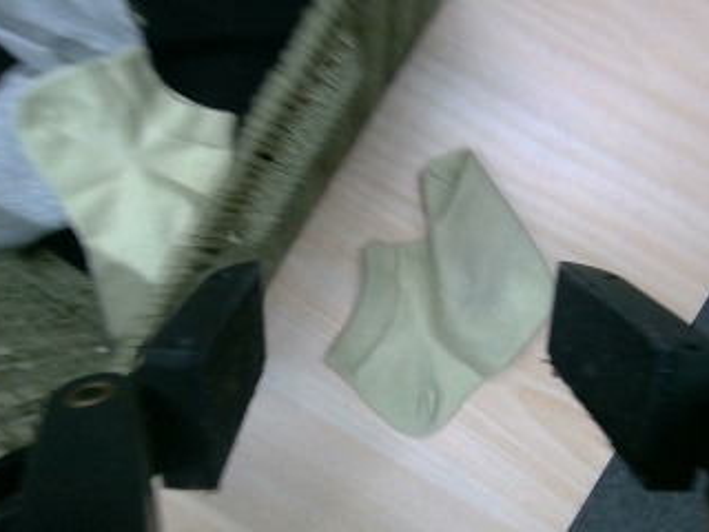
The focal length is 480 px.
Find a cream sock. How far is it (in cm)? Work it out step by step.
Position in the image: (455, 304)
Edge pixels: (350, 383), (515, 218)
Size in the image = sqrt((515 - 350)**2 + (383 - 218)**2) = 233 px
Real size ~ 11.8 cm
Depth = focal length * real size / size in the image = 480 * 11.8 / 233 = 24.3 cm
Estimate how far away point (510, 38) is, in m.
0.24
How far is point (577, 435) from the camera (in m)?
0.24
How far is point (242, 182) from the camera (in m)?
0.14
